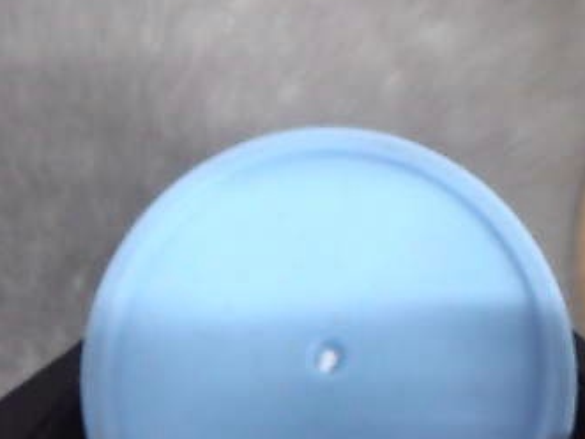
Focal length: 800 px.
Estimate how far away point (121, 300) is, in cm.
9.0
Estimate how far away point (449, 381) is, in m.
0.091
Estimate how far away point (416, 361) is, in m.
0.091
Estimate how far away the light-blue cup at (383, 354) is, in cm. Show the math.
True span ≈ 5.5 cm
Edges: (83, 354), (573, 354)
Span in the image = 573 - 83 = 490 px
Depth = focal length × true span / span in the image = 800 × 5.5 / 490 = 9.0 cm
